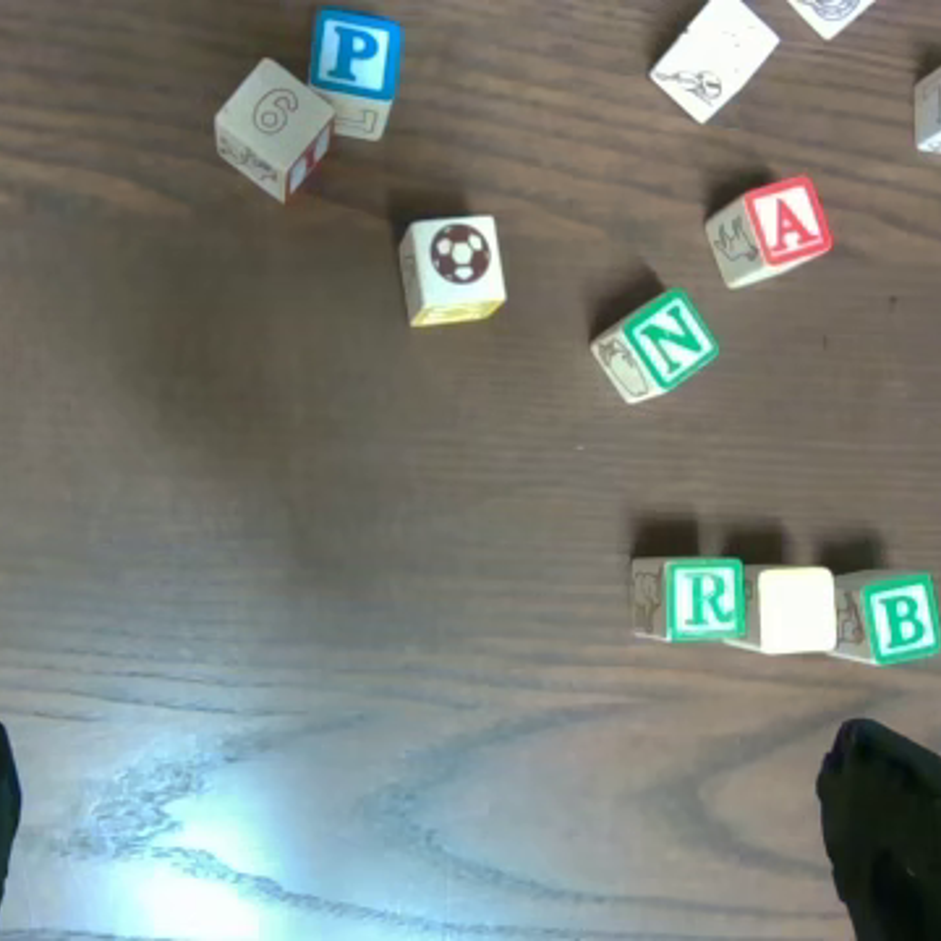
- Which way is the wooden block at (722, 50) from the hand, and how far along each of the hand's axes?
[A] left 118 millimeters, down 75 millimeters and forward 286 millimeters
[B] right 118 millimeters, up 75 millimeters and forward 286 millimeters
[C] left 118 millimeters, up 75 millimeters and forward 286 millimeters
[D] right 118 millimeters, down 75 millimeters and forward 286 millimeters
- [B] right 118 millimeters, up 75 millimeters and forward 286 millimeters
- Could you tell me how far to the left or right the cube at (356, 40) is from the fingers, in mm?
- left 19 millimeters
- What forward distance along the gripper's pointing direction separates the fingertips from the cube at (356, 40)?
[A] 260 millimeters
[B] 94 millimeters
[C] 156 millimeters
- [A] 260 millimeters
- Looking at the wrist camera feed, what's the up/down separation between the cube at (356, 40) and the gripper's pointing line?
[A] down 77 millimeters
[B] up 77 millimeters
- [B] up 77 millimeters
